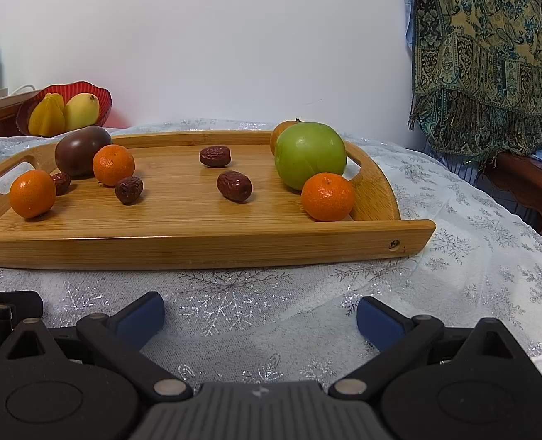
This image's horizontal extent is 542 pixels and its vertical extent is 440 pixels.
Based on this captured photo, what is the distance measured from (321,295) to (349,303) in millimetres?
16

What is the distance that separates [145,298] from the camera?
121 mm

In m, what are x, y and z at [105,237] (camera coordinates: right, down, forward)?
(-0.092, 0.009, 0.154)

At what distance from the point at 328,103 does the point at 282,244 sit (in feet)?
1.989

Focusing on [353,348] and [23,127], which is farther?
[23,127]

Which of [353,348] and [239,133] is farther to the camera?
[239,133]

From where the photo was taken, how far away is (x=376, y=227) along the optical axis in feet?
0.583

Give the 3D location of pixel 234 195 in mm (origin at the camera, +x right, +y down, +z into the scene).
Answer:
(-27, -18, 231)

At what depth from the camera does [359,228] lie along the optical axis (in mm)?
176

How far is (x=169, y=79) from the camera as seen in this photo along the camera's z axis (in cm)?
63.9

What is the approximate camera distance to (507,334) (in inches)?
2.65

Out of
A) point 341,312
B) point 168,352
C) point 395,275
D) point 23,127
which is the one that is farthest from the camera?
point 23,127

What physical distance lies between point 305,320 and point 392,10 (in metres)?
0.761

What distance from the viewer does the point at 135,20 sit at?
22.14 inches

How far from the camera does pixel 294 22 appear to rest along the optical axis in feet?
1.958

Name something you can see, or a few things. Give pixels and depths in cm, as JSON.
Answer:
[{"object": "hanging cloth", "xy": [489, 59], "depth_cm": 53.1}, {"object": "round fruit", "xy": [83, 149], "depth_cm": 25.7}, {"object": "bamboo tray", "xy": [182, 246], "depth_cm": 16.3}, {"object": "orange", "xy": [32, 193], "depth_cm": 18.2}, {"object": "apple", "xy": [310, 155], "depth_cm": 22.9}]

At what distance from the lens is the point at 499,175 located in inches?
21.05

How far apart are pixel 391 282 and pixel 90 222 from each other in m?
0.209
